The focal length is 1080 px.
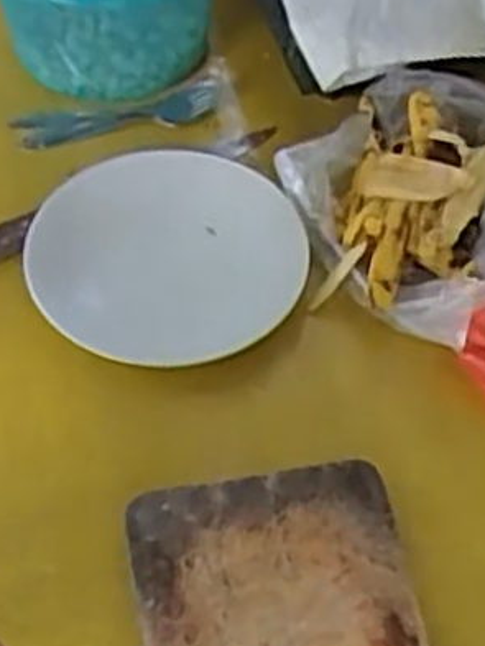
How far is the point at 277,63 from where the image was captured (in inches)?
38.07

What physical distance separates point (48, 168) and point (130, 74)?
0.345 ft

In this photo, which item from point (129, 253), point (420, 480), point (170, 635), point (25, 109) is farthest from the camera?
point (25, 109)

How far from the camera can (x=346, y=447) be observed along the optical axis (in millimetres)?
718

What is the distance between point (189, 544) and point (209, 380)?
0.445 ft

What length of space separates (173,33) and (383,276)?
298 mm

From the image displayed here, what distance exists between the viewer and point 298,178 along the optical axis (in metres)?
0.82

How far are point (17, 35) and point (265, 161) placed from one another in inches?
9.01

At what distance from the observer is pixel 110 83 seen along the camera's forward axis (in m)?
0.91

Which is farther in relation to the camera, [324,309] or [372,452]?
[324,309]

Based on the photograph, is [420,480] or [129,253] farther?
[129,253]

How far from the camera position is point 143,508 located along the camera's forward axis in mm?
672

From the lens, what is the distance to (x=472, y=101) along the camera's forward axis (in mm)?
841

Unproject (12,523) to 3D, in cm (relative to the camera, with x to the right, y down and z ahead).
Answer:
(-14.8, 12.8, 68.1)

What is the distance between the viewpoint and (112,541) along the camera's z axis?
66.3cm

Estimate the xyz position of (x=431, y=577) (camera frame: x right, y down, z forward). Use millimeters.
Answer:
(121, 162, 672)

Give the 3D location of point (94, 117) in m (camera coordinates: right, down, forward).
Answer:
(-0.120, -0.164, 0.916)

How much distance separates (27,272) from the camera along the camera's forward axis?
790 mm

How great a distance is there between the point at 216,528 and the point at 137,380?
0.13 meters

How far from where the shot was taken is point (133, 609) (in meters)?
0.64

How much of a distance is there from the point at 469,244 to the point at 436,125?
0.292 feet

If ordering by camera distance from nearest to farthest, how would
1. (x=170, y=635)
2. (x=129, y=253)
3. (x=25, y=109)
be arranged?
(x=170, y=635), (x=129, y=253), (x=25, y=109)
